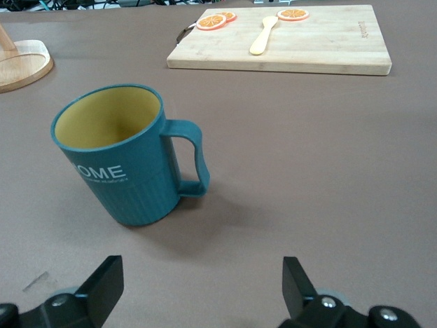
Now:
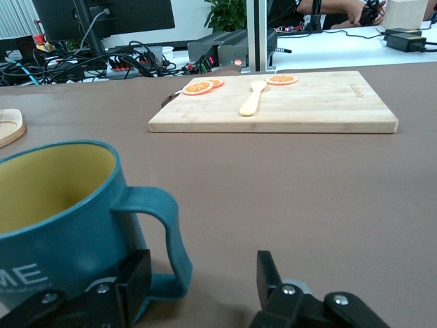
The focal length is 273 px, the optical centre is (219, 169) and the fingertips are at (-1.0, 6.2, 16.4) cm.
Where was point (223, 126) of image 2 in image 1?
[234, 64]
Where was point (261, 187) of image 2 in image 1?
[265, 121]
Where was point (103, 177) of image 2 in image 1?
[151, 113]
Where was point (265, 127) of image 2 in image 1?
[271, 67]
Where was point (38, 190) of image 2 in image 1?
[100, 121]
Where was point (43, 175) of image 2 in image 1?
[103, 110]
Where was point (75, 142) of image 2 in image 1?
[125, 85]
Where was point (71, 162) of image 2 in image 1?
[123, 101]
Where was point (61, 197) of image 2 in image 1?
[115, 125]
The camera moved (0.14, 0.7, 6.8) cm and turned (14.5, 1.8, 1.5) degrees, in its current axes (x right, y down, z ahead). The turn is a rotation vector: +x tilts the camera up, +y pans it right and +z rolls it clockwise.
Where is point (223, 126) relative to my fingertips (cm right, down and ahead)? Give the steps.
Match in image 1: (234, 64)
Lens distortion: small, but there's too little parallax to triangulate reliably
Depth ≈ 37.5 cm
Right of the camera = (x - centre x) * depth / focal length = (223 - 219) * 37.5 / 273 = 0.5 cm
Down from the camera = (y - centre y) * depth / focal length = (126 - 169) * 37.5 / 273 = -5.9 cm
Offset = (right, down, depth) - fingertips = (0.5, -5.9, 37.5) - (-1.0, 6.2, 16.4) = (1.5, -12.1, 21.1) cm
Would the fingertips close on that exact spot? no
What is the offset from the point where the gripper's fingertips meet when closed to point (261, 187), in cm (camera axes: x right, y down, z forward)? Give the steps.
Match in image 1: (265, 121)
Lens distortion: small
Without the rotation = (265, 121) rotated by (-14.5, -1.8, -1.5) degrees = (255, 190)
Disparity in x = 255 - 261 = -6 px, too small to triangulate
Depth ≈ 26.8 cm
Right of the camera = (x - centre x) * depth / focal length = (261 - 219) * 26.8 / 273 = 4.1 cm
Down from the camera = (y - centre y) * depth / focal length = (187 - 169) * 26.8 / 273 = 1.8 cm
Offset = (right, down, depth) - fingertips = (4.1, 1.8, 26.8) - (-1.0, 6.2, 16.4) = (5.1, -4.4, 10.4) cm
Would the fingertips close on that exact spot? no
